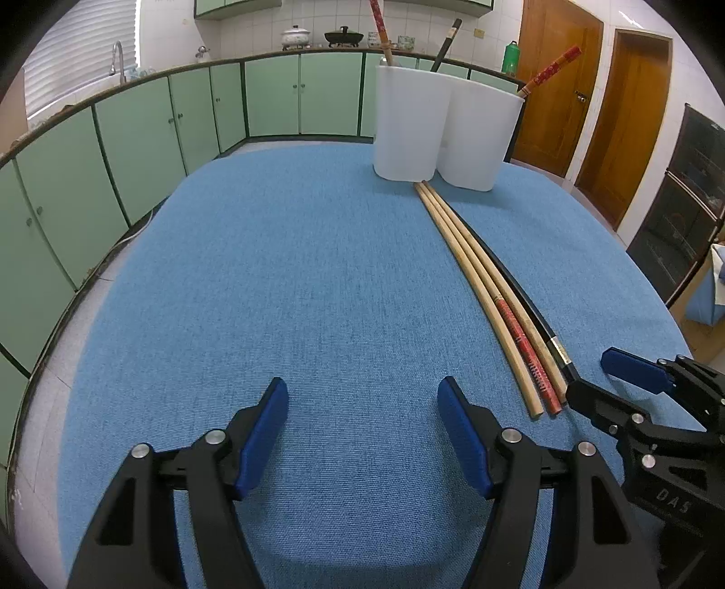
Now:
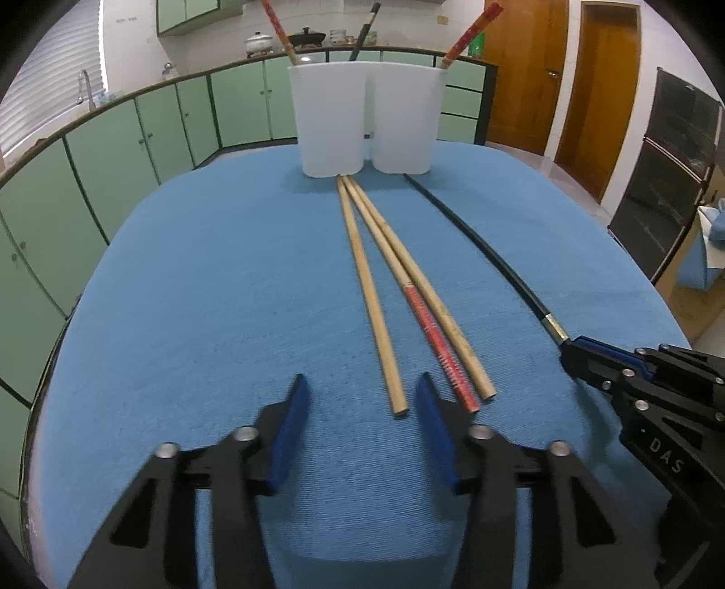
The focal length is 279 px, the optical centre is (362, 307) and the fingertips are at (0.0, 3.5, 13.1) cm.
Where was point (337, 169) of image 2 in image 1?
[410, 175]
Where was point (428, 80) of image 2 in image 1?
[507, 105]
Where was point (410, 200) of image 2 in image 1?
[477, 215]
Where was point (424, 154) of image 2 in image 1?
[491, 172]
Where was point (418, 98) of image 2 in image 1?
[496, 120]
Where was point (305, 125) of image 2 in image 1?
[387, 127]
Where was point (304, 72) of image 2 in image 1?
[396, 76]
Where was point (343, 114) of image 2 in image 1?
[425, 122]
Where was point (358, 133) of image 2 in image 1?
[436, 143]
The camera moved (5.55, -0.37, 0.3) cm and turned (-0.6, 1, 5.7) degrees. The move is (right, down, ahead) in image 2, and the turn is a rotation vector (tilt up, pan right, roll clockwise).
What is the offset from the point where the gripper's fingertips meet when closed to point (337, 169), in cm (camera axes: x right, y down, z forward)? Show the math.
Same point in image 1: (410, 175)
Lens distortion: too large to triangulate
Estimated depth ~ 25.6 cm
Right of the camera ~ -2.5 cm
Down from the camera ~ -13.9 cm
Offset = (right, down, depth) - fingertips = (-2.5, -13.9, 25.6) - (0.0, 3.5, 13.1) = (-2.5, -17.4, 12.5) cm
Between the fingers? no
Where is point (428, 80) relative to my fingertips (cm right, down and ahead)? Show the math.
Same point in image 1: (507, 105)
Lens distortion: too large to triangulate
Estimated depth ~ 18.4 cm
Right of the camera ~ 6.0 cm
Down from the camera ~ -20.5 cm
Offset = (right, down, depth) - fingertips = (6.0, -20.5, 18.4) - (0.0, 3.5, 13.1) = (6.0, -24.0, 5.3) cm
Between the fingers? no
